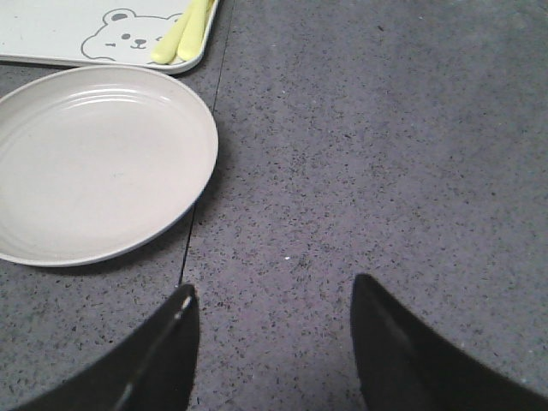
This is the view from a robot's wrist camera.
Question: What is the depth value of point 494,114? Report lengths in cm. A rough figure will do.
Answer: 38 cm

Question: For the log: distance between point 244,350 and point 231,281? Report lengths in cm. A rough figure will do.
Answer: 5 cm

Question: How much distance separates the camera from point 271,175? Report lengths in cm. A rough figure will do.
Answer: 34 cm

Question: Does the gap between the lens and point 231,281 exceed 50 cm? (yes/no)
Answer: no

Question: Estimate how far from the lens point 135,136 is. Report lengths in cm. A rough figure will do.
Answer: 36 cm

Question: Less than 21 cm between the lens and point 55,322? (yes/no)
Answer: no

